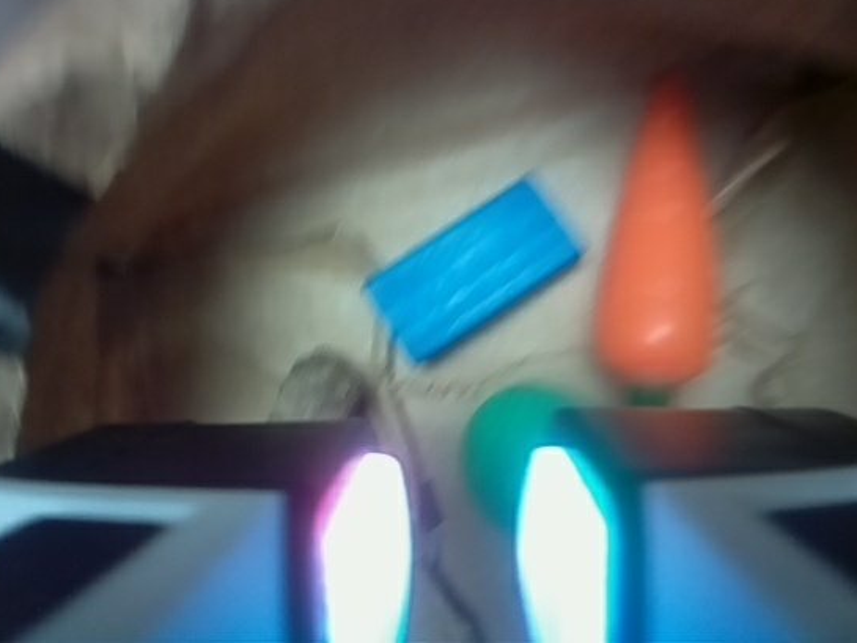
[request] If this image were shown on a transparent display and viewed from its back, is the toy carrot to the right or left of the blue block @ <474, 268>?
[reply] Left
[request] If a cursor that belongs on the blue block @ <474, 268> sat on the toy carrot instead, which way would it be off, left or right?
[reply] Right
